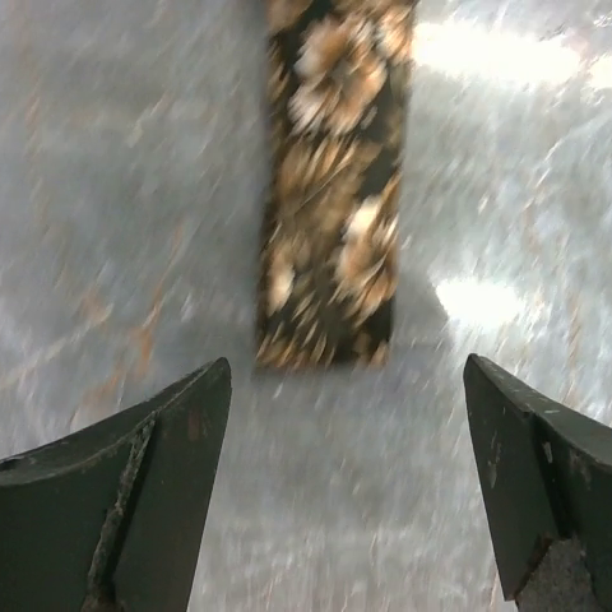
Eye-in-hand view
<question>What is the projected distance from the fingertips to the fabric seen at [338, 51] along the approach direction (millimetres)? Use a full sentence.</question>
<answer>The along-axis distance from the fingertips to the fabric seen at [338, 51] works out to 48 mm.</answer>
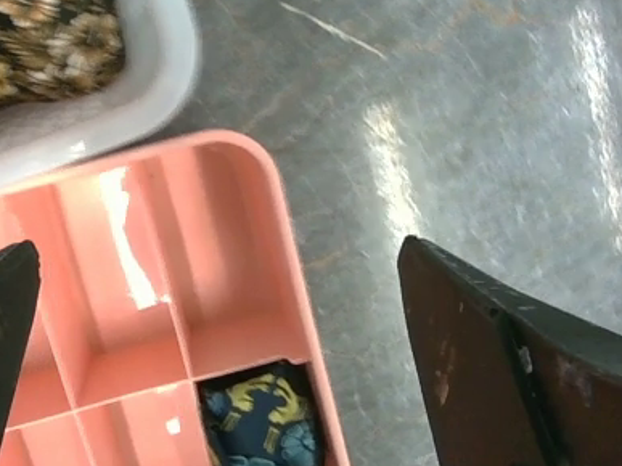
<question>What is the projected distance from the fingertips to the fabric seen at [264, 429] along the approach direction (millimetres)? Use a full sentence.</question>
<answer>The along-axis distance from the fingertips to the fabric seen at [264, 429] works out to 20 mm.</answer>
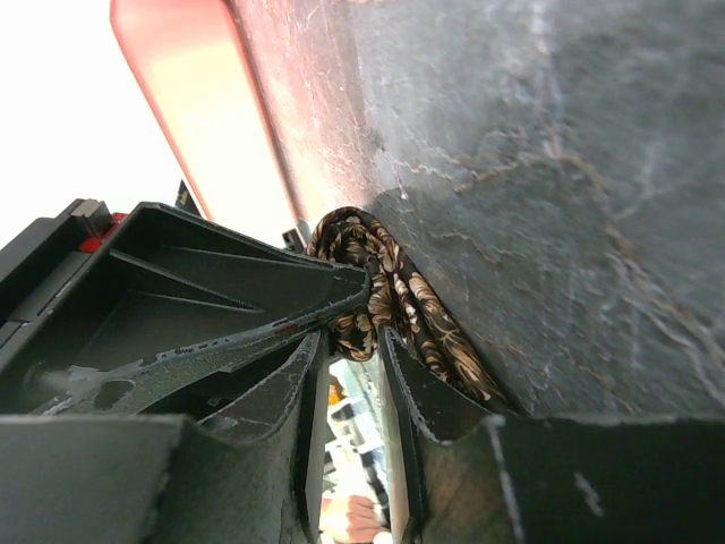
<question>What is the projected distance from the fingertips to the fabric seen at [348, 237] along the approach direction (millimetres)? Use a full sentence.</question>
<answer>The along-axis distance from the fingertips to the fabric seen at [348, 237] works out to 33 mm.</answer>
